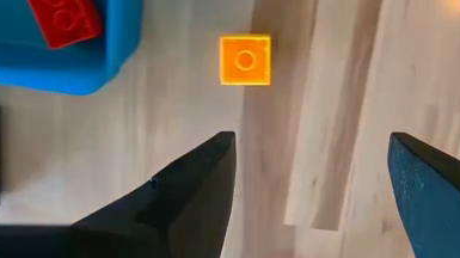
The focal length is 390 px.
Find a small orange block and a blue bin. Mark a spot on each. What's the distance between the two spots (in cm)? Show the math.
Small orange block: pixel (245, 61), depth ≈ 26.0 cm
Blue bin: pixel (18, 45), depth ≈ 27.8 cm
Offset across the image ≈ 16.7 cm
Depth offset = 27.8 − 26.0 = 1.8 cm
Total distance = √(offset across the image² + depth offset²) = √(16.7² + 1.8²) = 16.8 cm
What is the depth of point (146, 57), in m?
0.282
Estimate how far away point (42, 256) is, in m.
0.035
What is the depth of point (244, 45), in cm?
25.8
